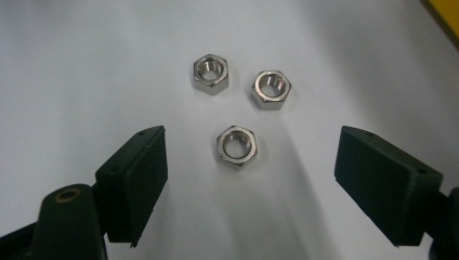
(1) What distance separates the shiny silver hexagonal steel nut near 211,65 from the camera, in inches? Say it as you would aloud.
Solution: six inches
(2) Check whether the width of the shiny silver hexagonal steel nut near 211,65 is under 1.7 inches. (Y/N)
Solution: Y
